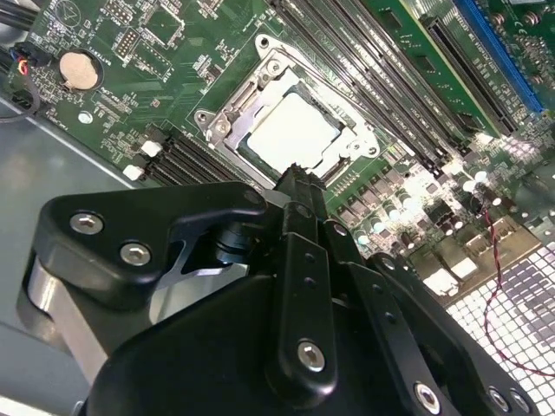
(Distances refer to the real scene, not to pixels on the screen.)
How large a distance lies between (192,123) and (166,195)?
129 millimetres

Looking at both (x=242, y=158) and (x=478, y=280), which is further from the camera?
(x=478, y=280)

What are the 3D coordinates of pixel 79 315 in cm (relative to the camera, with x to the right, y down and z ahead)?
(-3.7, 2.1, 6.4)

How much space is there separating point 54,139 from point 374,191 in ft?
0.667

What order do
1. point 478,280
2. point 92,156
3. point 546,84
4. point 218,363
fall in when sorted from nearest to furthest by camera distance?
point 218,363 → point 546,84 → point 92,156 → point 478,280

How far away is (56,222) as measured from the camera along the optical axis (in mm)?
67

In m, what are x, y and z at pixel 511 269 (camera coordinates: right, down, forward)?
(0.157, 0.042, 0.227)

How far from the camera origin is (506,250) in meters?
0.235

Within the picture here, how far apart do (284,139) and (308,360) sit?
161 mm

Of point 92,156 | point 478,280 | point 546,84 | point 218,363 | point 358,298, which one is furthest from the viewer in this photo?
point 478,280

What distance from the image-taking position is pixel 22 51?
0.172m

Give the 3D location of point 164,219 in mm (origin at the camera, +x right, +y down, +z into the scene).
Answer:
(-27, 3, 83)

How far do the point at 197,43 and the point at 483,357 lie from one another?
189mm

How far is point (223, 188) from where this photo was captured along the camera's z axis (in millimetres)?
107

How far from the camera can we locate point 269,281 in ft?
0.281

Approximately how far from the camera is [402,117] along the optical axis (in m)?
0.210

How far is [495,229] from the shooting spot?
238mm

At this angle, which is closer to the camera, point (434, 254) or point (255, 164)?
point (255, 164)

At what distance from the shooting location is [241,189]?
11.2 centimetres

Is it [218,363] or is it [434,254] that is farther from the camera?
[434,254]

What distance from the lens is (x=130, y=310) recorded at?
0.069 meters

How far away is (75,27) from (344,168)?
17.1 centimetres

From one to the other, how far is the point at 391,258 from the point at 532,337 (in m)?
0.142
